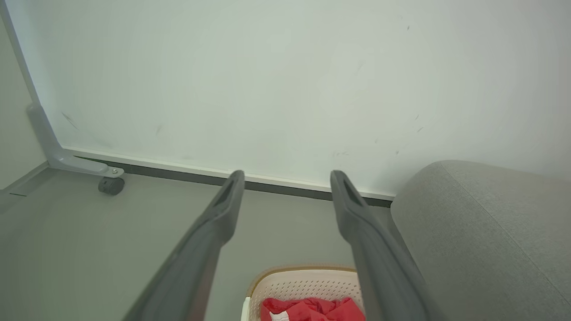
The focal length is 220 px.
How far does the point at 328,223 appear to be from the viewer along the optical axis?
743mm

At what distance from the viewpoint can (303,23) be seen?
49.7cm

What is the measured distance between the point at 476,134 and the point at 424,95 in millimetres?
264

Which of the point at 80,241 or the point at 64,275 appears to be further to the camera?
the point at 80,241

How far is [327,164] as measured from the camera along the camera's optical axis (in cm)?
72.9

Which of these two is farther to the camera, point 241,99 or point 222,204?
point 241,99

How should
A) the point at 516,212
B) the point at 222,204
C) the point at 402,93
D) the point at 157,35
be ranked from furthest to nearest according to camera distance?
1. the point at 402,93
2. the point at 157,35
3. the point at 516,212
4. the point at 222,204

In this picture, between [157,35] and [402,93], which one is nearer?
[157,35]

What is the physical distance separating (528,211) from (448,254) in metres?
0.18

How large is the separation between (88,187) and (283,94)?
65.1 cm

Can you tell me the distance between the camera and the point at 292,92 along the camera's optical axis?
1.934 ft

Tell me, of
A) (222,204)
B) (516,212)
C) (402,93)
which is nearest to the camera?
(222,204)

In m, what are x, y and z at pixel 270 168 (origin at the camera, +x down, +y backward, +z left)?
(-0.007, -0.729, 0.056)

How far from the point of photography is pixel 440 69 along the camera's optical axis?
1.861 ft

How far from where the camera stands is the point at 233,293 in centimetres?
50.7

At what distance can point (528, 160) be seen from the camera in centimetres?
75.5

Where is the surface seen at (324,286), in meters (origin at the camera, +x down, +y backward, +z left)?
(0.263, -0.485, -0.084)

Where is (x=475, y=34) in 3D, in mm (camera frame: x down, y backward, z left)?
(-343, -518, -474)

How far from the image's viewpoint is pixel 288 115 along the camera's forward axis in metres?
0.63

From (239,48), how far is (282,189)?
1.505ft

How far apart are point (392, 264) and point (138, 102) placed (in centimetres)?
71.6

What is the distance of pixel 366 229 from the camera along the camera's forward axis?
0.257ft

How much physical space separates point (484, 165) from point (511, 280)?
335mm
